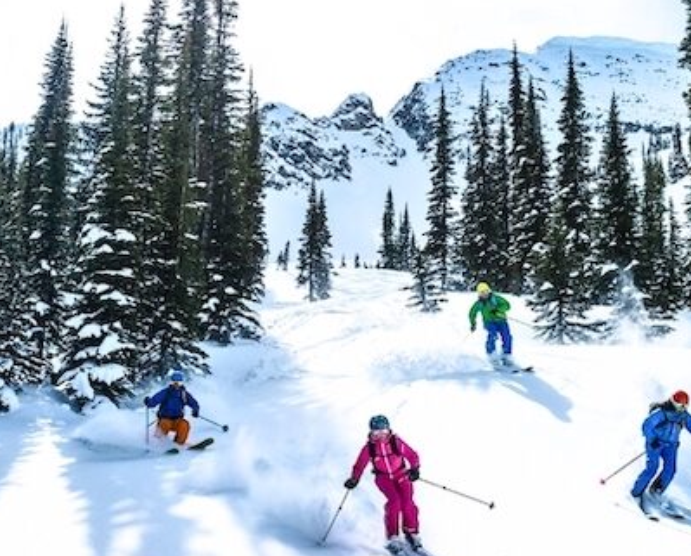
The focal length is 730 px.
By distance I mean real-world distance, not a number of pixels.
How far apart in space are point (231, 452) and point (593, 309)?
89.5ft

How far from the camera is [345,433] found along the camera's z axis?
1273cm

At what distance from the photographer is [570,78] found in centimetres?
4622

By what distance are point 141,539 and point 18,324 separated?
19615 mm

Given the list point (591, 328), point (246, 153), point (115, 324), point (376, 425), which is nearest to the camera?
point (376, 425)

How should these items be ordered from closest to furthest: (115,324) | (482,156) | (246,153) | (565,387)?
(565,387) → (115,324) → (246,153) → (482,156)

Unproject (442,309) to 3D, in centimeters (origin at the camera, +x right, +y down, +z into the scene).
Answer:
(545, 177, 4035)

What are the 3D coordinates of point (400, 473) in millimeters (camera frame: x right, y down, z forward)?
(701, 2443, 8997)

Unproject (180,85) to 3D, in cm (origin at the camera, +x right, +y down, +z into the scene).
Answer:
(-849, -1004, 4049)

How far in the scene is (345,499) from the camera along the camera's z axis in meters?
9.54

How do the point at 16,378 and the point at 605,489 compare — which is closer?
the point at 605,489

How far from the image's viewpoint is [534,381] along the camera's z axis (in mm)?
15148

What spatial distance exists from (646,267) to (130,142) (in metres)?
29.9

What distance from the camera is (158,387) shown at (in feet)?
81.4

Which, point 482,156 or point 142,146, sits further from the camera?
point 482,156

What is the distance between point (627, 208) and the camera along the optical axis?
38564mm

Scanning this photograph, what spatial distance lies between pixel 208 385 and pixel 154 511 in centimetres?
1495

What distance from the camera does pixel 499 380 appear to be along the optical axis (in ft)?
49.9

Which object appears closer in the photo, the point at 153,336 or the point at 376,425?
the point at 376,425

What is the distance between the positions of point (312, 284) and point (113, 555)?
63831 mm

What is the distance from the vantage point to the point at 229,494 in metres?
11.0

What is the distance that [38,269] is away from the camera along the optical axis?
3282cm

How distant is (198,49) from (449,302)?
63.6ft
